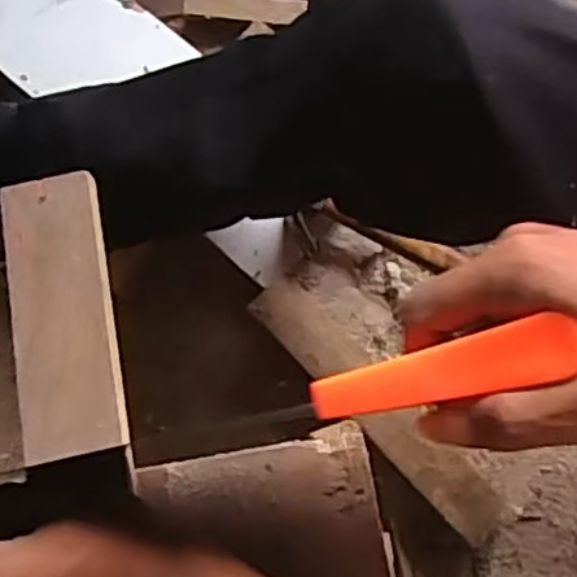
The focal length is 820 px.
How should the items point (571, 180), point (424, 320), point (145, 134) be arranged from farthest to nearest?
1. point (145, 134)
2. point (571, 180)
3. point (424, 320)

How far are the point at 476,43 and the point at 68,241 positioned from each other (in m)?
0.237

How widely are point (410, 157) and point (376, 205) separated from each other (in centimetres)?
4.2

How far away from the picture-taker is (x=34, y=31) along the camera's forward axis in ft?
2.150

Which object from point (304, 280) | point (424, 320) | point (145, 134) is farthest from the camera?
point (304, 280)

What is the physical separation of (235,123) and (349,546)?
24.4 centimetres

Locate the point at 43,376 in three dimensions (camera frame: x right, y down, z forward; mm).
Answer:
(-128, 45, 427)

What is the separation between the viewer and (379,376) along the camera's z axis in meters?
0.308

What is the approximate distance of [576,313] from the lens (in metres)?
0.277

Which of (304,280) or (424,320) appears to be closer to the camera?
(424,320)

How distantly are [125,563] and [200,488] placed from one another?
0.226ft

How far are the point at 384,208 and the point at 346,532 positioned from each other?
0.609ft

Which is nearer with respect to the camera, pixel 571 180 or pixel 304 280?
pixel 571 180

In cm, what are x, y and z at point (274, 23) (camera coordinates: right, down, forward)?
(-1.3, -23.2, 69.9)

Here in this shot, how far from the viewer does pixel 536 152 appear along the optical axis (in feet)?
1.333

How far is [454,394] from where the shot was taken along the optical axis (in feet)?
0.974

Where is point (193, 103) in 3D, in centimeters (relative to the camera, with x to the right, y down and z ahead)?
(-6.1, -11.9, 51.2)

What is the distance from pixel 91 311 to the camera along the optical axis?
432 millimetres

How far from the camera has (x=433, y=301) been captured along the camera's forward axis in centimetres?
30.6

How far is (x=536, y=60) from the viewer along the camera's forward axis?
0.400m

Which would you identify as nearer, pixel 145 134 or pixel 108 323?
pixel 108 323

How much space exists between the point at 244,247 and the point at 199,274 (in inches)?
1.72

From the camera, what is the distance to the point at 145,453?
0.627 m
